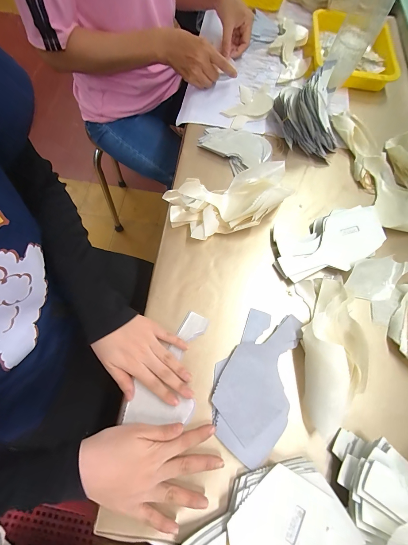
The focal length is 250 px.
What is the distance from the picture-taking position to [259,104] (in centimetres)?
53.9

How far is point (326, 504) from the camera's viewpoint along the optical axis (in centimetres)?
28.7

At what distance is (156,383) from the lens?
339 millimetres

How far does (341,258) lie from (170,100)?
622 millimetres

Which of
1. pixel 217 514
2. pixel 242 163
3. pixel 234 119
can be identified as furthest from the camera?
pixel 234 119

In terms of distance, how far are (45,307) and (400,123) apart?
81.5 centimetres

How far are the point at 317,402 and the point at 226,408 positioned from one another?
12.1 centimetres

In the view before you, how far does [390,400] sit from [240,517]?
0.260 metres

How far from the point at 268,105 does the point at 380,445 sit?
609mm

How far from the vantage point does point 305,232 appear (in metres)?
0.447

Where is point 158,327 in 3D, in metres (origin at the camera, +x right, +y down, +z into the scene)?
(-0.067, 0.080, 0.368)

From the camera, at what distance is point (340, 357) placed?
1.033 ft

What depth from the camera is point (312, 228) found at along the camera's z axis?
451 millimetres

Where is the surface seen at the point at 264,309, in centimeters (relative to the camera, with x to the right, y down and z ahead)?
(9.6, 5.9, 39.8)

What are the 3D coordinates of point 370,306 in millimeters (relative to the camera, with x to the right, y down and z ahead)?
(269, 55, 406)

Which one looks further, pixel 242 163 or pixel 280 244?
pixel 242 163

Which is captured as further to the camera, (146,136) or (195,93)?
(146,136)

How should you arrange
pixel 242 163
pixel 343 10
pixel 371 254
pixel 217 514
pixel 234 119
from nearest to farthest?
pixel 217 514 → pixel 371 254 → pixel 242 163 → pixel 234 119 → pixel 343 10

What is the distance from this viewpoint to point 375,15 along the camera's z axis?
0.421 metres

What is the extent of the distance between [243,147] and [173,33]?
0.877 ft

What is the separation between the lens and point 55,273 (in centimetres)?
32.5

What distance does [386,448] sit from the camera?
0.985ft

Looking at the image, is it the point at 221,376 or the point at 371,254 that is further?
the point at 371,254
